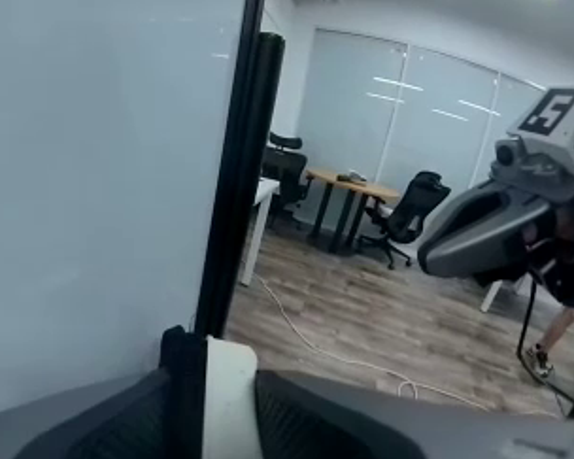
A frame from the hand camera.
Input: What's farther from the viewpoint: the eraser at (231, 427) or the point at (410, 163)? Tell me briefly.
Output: I think the point at (410, 163).
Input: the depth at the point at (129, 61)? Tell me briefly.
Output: 0.06 meters or so.
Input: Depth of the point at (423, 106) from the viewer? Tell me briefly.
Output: 3.27 meters from the camera.
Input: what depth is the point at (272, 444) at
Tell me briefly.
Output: The camera is 0.09 meters from the point at (272, 444).
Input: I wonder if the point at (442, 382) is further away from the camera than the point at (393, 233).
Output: no
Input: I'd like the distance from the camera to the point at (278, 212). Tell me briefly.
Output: It's 3.54 meters away.
